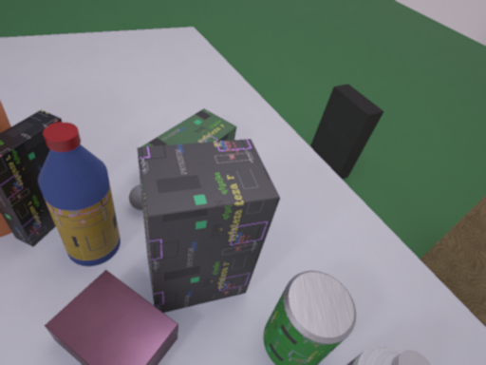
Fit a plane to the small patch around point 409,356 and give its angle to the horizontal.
0 degrees
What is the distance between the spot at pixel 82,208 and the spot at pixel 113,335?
13.4 cm
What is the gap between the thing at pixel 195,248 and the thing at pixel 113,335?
0.5 cm
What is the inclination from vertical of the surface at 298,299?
90 degrees
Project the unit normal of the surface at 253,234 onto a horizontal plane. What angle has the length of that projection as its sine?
90 degrees
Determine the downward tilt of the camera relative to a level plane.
45 degrees
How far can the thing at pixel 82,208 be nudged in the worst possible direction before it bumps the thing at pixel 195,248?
3.9 cm
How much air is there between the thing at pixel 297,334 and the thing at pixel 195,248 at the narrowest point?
4.3 cm
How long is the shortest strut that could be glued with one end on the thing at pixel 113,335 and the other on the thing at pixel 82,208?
3.6 cm
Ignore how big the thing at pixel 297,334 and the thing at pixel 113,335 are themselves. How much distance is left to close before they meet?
10.1 cm
